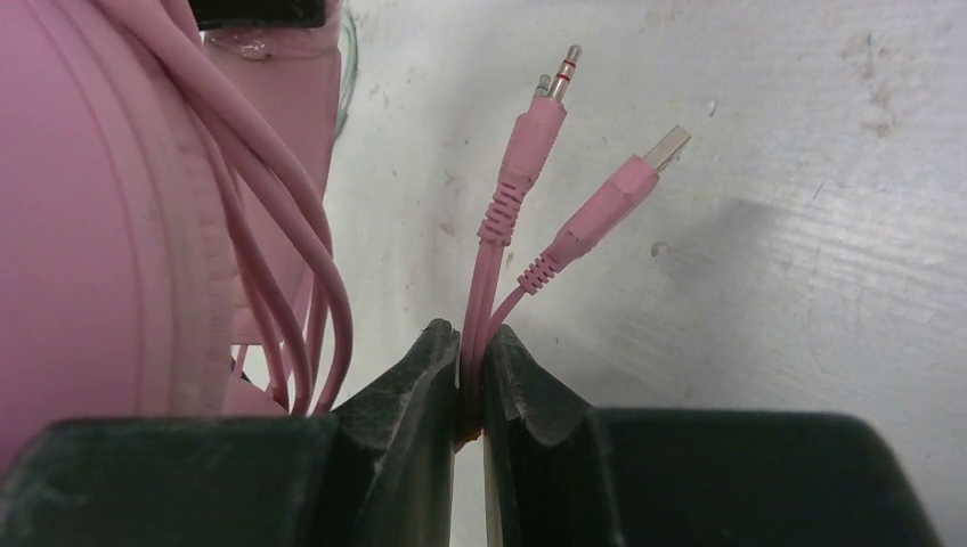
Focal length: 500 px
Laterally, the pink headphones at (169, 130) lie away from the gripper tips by 0.048 meters left.
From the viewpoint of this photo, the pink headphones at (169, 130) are 0.081 meters away.
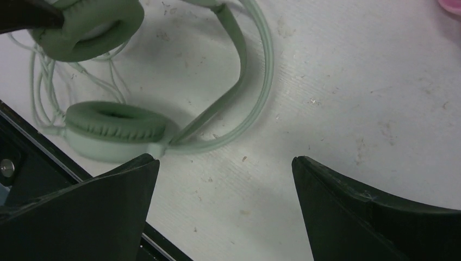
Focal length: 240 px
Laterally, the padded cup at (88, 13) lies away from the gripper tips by 0.111 meters left.
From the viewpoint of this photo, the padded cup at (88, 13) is 0.190 meters away.
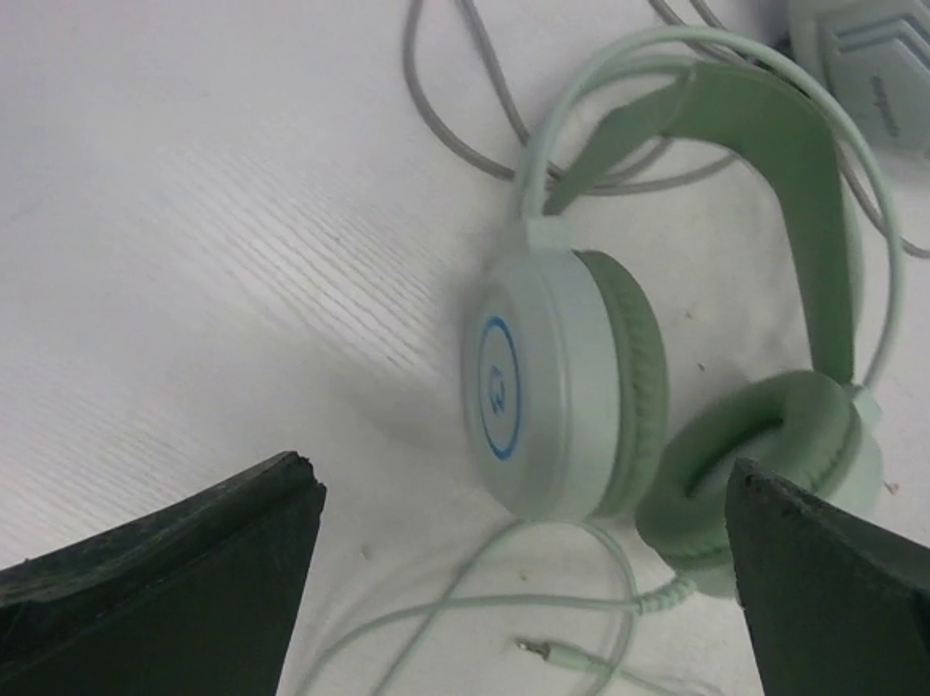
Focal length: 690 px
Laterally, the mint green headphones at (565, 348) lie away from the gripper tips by 0.012 meters right.
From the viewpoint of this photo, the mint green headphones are 0.211 meters away.
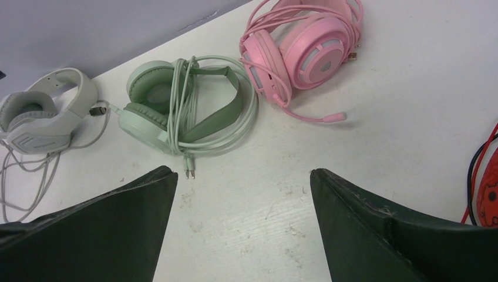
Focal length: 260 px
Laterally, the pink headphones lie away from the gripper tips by 0.069 meters right.
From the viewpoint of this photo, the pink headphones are 0.329 meters away.
